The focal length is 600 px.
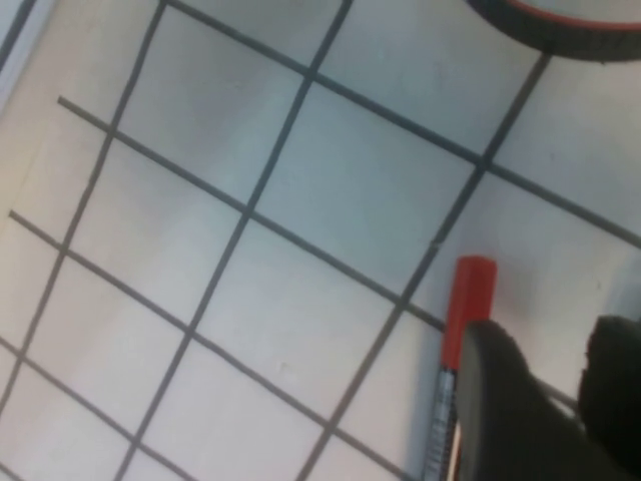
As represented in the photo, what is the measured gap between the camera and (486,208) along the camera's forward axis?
15.5 cm

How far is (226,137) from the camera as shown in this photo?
6.95 inches

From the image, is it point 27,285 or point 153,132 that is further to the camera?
point 27,285

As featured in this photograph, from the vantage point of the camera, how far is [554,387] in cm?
15.2

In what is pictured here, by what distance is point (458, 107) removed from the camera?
15.5 cm

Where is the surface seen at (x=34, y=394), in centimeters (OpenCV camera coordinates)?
(-9.6, 5.1, 21.2)

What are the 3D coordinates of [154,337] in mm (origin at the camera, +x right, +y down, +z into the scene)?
(-50, 29, 192)

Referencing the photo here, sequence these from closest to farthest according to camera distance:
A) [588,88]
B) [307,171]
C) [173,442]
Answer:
[588,88]
[307,171]
[173,442]

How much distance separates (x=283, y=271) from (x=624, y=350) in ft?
0.308

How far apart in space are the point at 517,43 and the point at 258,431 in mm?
129

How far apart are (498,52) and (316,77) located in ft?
0.155

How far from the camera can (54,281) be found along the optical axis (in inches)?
8.06

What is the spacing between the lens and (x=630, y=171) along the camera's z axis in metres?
0.144

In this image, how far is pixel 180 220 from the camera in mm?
185

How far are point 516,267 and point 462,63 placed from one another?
5.3 centimetres

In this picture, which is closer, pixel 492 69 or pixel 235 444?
pixel 492 69

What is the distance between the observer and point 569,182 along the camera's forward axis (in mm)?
148

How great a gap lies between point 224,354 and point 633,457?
0.114m

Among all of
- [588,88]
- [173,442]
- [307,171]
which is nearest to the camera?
[588,88]

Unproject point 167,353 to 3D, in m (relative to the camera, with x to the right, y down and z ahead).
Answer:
(-0.046, 0.033, 0.191)

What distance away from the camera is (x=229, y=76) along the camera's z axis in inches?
6.86

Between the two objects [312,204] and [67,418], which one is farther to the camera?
[67,418]

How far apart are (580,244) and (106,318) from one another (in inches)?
5.64
